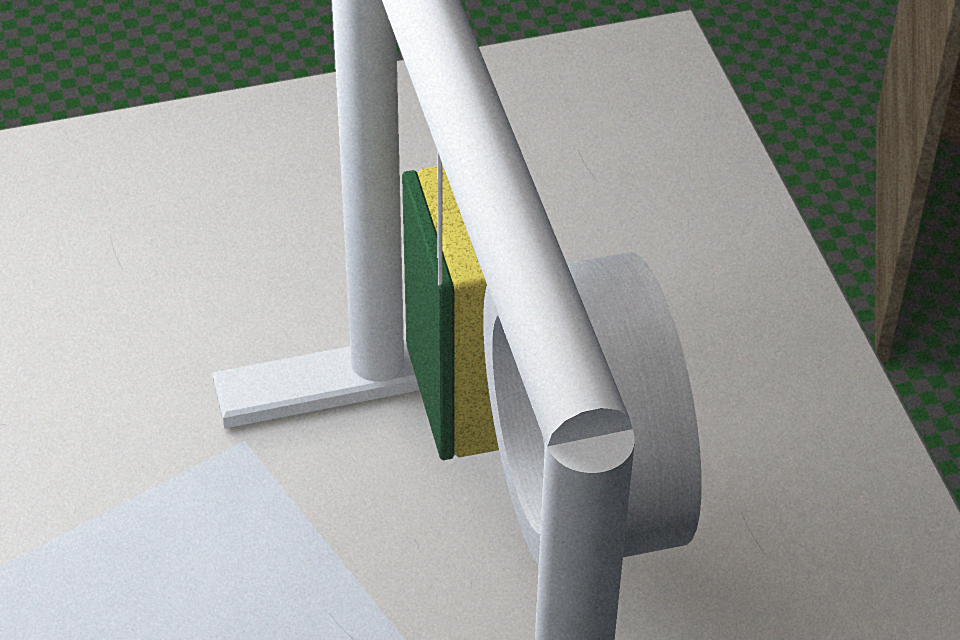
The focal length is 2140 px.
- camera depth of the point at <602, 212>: 114.3 centimeters
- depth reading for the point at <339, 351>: 105.8 centimeters
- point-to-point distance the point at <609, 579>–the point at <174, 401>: 43.5 centimeters
